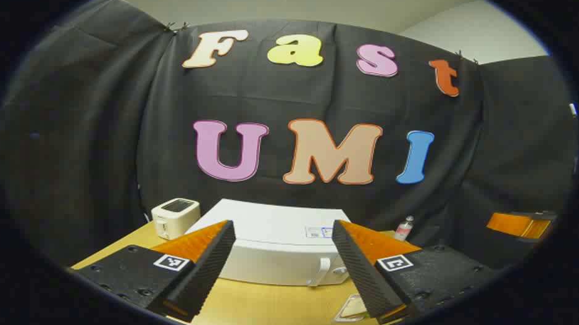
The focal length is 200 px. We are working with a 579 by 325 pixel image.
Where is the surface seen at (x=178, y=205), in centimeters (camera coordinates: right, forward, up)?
(-42.1, 65.4, -19.6)

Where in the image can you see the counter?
[261,308]

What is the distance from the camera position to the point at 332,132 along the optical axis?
27.98 inches

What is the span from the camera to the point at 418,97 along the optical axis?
0.615 m

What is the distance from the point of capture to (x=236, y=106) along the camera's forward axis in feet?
2.370

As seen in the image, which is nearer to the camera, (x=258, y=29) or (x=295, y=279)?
(x=295, y=279)

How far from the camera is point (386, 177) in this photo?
0.726 m

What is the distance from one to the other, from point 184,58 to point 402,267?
3.362 feet

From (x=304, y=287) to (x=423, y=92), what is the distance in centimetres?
86.3

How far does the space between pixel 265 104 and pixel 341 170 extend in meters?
0.407

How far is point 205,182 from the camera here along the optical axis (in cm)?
75.9

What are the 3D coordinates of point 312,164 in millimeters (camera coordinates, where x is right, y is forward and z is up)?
(84, 728, -8)

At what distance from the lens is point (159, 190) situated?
75.7cm

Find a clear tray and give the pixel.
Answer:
(349, 309)

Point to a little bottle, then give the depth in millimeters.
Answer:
[403, 227], 542 millimeters

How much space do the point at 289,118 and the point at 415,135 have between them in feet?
1.677

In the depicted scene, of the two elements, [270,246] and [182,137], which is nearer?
[270,246]

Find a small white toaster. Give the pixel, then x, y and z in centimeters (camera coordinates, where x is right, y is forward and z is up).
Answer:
(174,217), at (-37.9, 55.6, -21.6)

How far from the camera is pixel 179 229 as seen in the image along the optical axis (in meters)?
0.565

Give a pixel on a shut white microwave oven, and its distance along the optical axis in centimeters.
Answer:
(274,246), 39.4 centimeters

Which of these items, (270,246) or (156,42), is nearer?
(270,246)

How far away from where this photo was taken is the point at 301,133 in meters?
0.712

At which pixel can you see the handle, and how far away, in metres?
[324, 271], 0.370 metres
